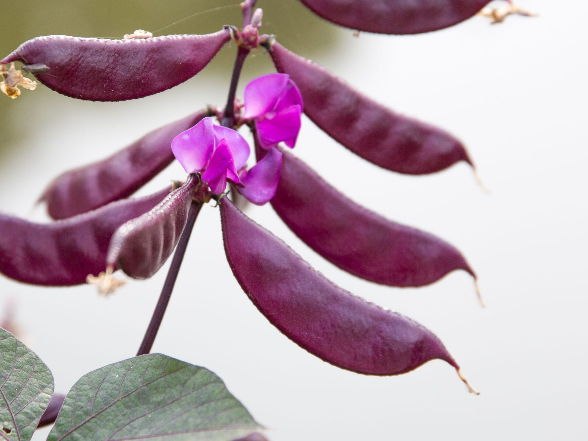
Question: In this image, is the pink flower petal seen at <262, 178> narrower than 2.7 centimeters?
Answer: Yes.

